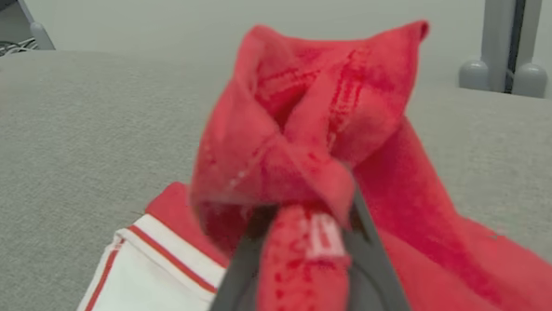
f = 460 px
For this image, determine the depth of the point at x=132, y=275. Answer in m. Answer: about 0.222 meters
Depth estimate for the point at x=97, y=189, please. Answer in m. Answer: about 0.309 meters
Is the point at x=38, y=189 more than 0.6 meters from where the picture was taken? Answer yes or no. Answer: no
What depth does the camera see the point at x=105, y=14 at, in m? Answer: about 0.936 meters
Is the point at x=184, y=42 in excess of 1.7 meters from the lens? Answer yes or no. Answer: no
Where along the depth axis is the point at x=87, y=273, counting from the camera, in m? Answer: about 0.251 meters
For this image, determine the depth of the point at x=177, y=258. Answer in m. Answer: about 0.223 meters
Kindly provide the distance between the point at x=177, y=258 and the point at x=132, y=275. Answer in m. Answer: about 0.022 meters
